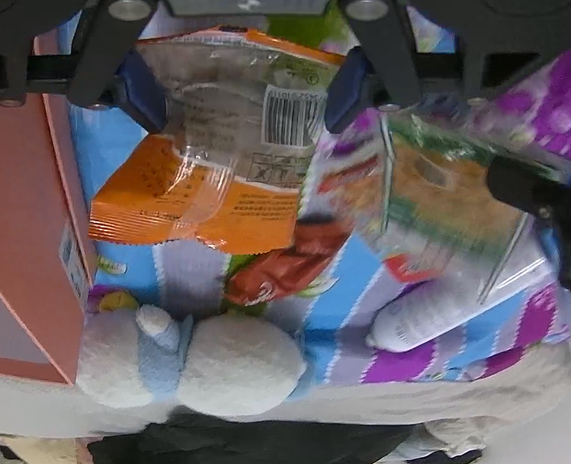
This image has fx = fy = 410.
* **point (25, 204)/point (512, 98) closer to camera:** point (25, 204)
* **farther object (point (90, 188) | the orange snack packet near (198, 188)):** point (90, 188)
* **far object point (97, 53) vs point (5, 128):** point (5, 128)
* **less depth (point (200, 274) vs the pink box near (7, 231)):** pink box near (7, 231)
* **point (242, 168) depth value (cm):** 13.0
